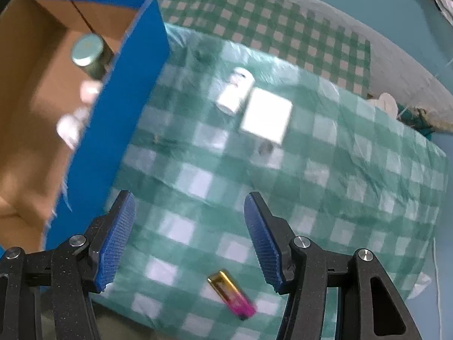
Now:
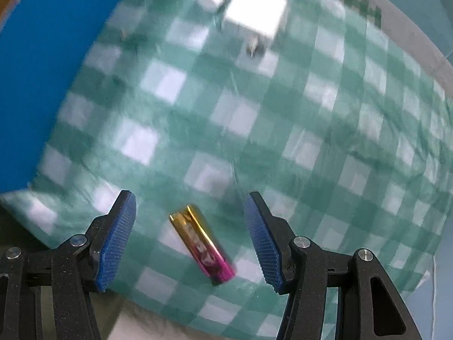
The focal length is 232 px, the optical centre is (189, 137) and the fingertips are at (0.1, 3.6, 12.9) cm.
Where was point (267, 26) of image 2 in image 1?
[275, 133]
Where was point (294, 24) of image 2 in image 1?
[296, 116]
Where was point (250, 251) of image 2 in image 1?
[266, 294]
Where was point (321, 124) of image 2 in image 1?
[316, 199]
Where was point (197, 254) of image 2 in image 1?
[228, 301]
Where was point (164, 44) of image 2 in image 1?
[191, 148]
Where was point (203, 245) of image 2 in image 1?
[233, 295]
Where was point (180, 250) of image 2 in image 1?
[215, 299]
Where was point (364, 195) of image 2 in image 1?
[350, 244]
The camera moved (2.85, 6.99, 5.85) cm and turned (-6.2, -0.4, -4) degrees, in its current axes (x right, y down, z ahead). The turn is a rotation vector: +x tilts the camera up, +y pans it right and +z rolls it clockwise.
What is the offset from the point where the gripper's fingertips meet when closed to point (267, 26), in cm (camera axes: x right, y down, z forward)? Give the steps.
Match in image 1: (275, 133)
Lens distortion: too large to triangulate
Depth: about 17.0 cm
Right of the camera: about 6.5 cm
Down from the camera: about -9.3 cm
From the fingertips = (right, down, depth) - fingertips = (6.5, -9.3, 17.0) - (0.1, 3.6, 12.9) = (6.4, -12.9, 4.1) cm
Is that point where the fingertips would close? no
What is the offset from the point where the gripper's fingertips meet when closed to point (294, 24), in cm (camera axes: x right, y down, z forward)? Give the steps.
Match in image 1: (296, 116)
Lens distortion: too large to triangulate
Depth: about 19.4 cm
Right of the camera: about 10.6 cm
Down from the camera: about -11.4 cm
From the fingertips = (right, down, depth) - fingertips = (10.6, -11.4, 19.4) - (0.1, 3.6, 12.9) = (10.5, -15.0, 6.5) cm
Is that point where the fingertips would close? no
